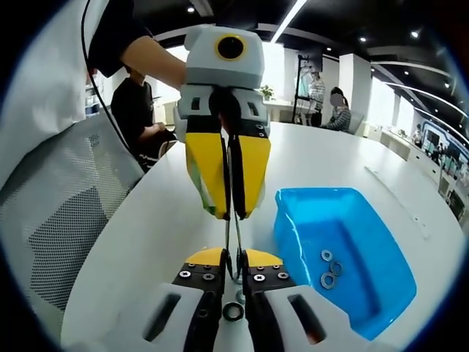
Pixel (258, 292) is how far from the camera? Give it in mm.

58 mm

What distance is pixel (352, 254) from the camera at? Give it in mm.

129 mm

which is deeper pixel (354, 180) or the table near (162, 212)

Pixel (354, 180)

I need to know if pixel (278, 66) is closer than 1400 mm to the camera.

No

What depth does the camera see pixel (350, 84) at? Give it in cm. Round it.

251 cm

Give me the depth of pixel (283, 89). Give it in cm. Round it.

353 cm

